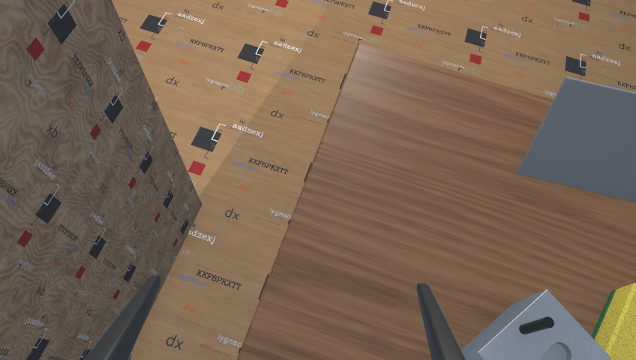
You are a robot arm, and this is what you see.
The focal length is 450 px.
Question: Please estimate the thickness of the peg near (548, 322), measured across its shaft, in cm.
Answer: 0.7

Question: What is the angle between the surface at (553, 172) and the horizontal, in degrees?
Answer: 60

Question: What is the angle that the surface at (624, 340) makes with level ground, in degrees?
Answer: 0

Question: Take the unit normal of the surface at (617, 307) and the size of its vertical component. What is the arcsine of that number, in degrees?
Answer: 0

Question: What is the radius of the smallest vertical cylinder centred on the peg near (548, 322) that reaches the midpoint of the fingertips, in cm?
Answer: 15.7

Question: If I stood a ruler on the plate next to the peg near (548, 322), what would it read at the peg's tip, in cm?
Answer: 3.2

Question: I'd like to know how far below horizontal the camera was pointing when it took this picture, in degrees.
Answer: 64

